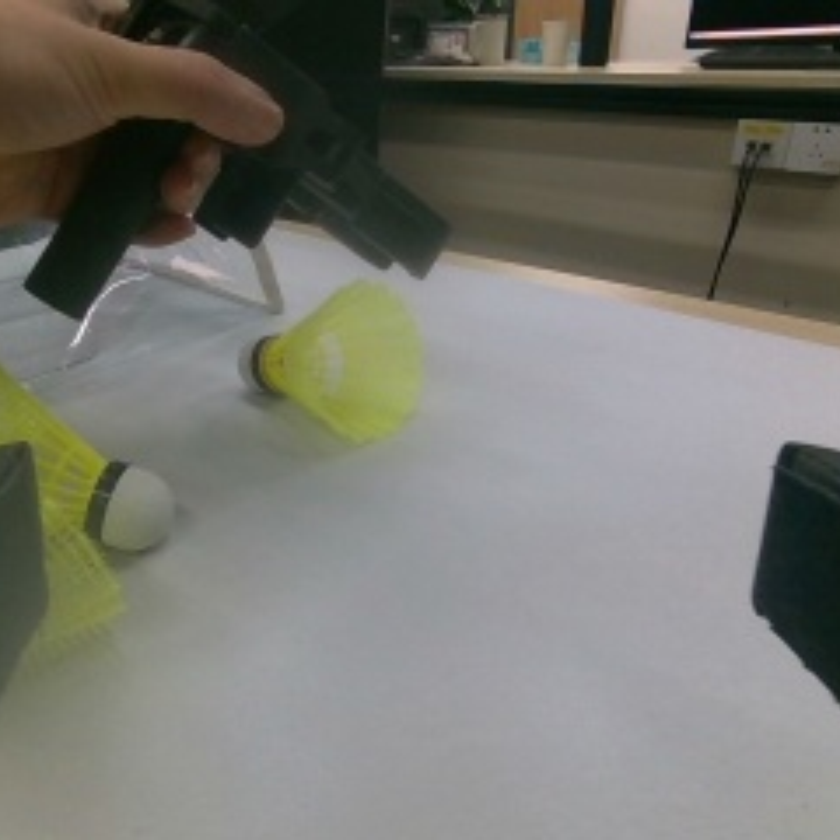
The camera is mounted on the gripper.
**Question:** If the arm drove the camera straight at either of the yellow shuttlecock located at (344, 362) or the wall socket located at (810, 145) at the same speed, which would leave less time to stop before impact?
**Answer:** the yellow shuttlecock

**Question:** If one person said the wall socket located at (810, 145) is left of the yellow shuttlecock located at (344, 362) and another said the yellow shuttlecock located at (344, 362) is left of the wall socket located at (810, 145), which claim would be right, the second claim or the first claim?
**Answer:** the second claim

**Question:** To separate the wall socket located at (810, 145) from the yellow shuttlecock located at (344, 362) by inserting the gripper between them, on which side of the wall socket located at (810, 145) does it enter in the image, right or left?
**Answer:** left

